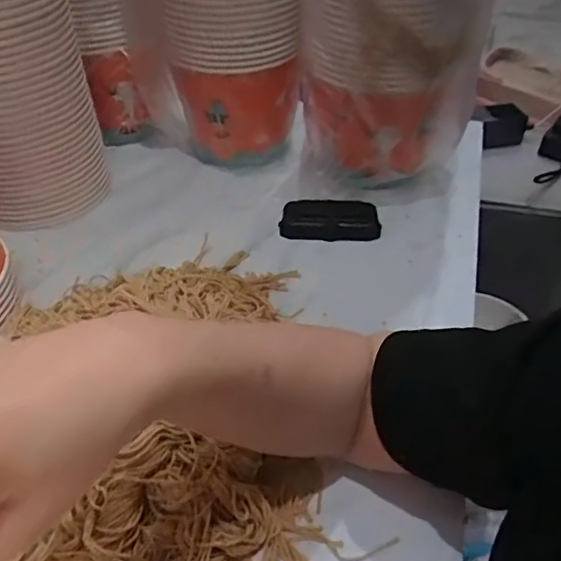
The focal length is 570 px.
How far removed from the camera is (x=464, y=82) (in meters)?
0.675

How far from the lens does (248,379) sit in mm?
281

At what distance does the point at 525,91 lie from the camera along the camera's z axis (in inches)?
46.21

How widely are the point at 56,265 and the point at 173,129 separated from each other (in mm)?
242

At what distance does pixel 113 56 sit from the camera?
675 mm

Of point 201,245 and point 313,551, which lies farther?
point 201,245

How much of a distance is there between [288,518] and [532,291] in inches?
20.52

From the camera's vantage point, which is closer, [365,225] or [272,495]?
[272,495]

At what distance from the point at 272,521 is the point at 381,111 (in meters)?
0.425

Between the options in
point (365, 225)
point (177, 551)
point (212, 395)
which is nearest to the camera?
point (212, 395)

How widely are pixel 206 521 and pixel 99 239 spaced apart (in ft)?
1.326

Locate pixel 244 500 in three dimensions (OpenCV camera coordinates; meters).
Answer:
(-0.023, 0.144, 0.374)

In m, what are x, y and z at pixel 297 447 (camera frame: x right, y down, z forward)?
(0.011, 0.105, 0.360)

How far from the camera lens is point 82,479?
0.197 m

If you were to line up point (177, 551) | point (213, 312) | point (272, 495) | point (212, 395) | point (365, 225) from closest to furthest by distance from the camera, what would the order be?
1. point (212, 395)
2. point (177, 551)
3. point (272, 495)
4. point (213, 312)
5. point (365, 225)

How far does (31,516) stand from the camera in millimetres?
190

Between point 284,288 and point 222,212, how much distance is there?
143mm

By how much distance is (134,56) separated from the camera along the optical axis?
0.674 meters

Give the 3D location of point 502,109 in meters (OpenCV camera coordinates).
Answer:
(0.330, -0.255, 0.849)

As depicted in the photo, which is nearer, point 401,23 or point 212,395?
point 212,395

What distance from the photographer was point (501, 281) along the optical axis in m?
0.766

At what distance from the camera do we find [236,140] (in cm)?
69.1

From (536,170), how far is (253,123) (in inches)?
16.82
